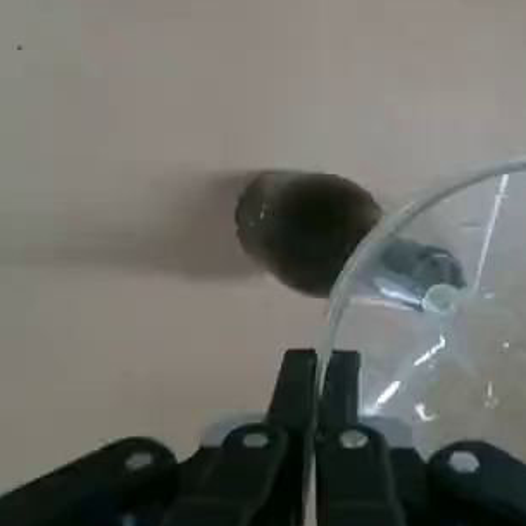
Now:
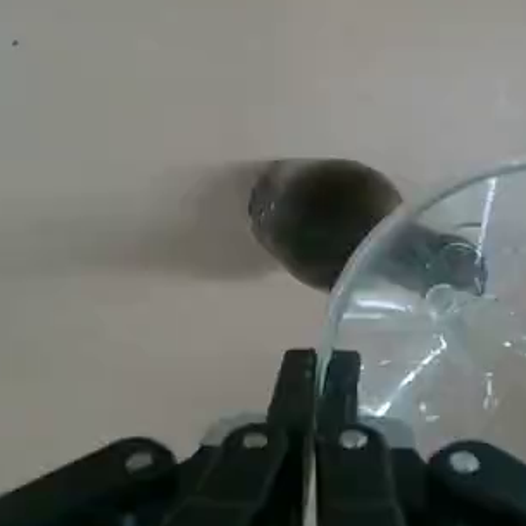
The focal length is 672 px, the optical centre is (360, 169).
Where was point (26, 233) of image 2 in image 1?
[23, 232]
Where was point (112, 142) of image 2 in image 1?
[110, 148]
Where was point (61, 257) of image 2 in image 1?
[55, 256]
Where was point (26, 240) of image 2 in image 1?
[23, 239]
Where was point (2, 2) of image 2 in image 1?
[11, 11]
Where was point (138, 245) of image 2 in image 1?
[130, 247]
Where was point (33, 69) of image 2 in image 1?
[38, 76]
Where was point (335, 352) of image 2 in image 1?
on the gripper
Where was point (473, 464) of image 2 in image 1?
on the gripper
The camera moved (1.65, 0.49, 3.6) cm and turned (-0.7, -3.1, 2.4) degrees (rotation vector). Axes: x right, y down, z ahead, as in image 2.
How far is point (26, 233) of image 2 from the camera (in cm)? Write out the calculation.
Same point in image 1: (23, 232)
Lens distortion: small
Without the rotation = (23, 232) rotated by (0.7, 3.1, -2.4) degrees = (70, 235)
Parallax in x = 70 - 26 = 44 px
Pixels from centre = 70 - 360 = -290 px
Depth = (focal length * move right - pixels from centre * move ahead) / parallax = (672 * 1.65 - (-290) * 3.6) / 44 = (1108.8 - (-1044)) / 44 = 2152.8 / 44 = 48.9 cm
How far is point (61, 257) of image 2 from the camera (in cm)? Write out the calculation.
Same point in image 1: (55, 256)
Lens distortion: small
Without the rotation = (55, 256) rotated by (0.7, 3.1, -2.4) degrees = (102, 257)
Parallax in x = 102 - 61 = 41 px
Pixels from centre = 102 - 360 = -258 px
Depth = (focal length * move right - pixels from centre * move ahead) / parallax = (672 * 1.65 - (-258) * 3.6) / 41 = (1108.8 - (-928.8)) / 41 = 2037.6 / 41 = 49.7 cm
